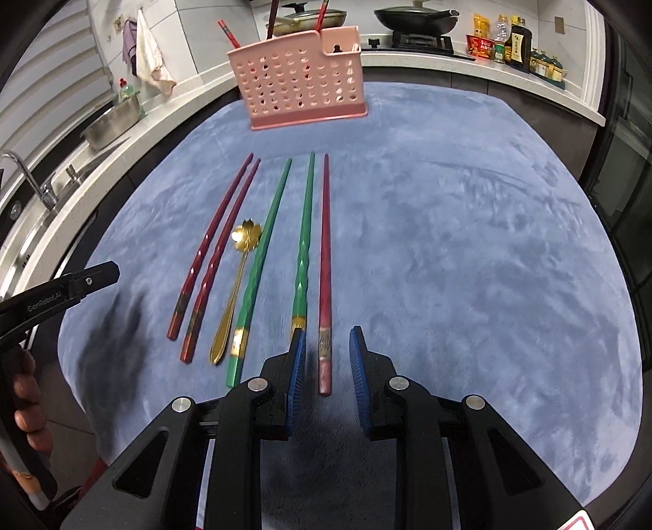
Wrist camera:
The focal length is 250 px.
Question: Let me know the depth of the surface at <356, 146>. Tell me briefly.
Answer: Close to 26.5 centimetres.

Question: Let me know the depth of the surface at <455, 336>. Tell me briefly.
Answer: Close to 13.4 centimetres.

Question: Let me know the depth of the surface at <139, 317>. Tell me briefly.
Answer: Close to 17.9 centimetres.

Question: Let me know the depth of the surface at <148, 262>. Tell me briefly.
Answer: Close to 21.5 centimetres.

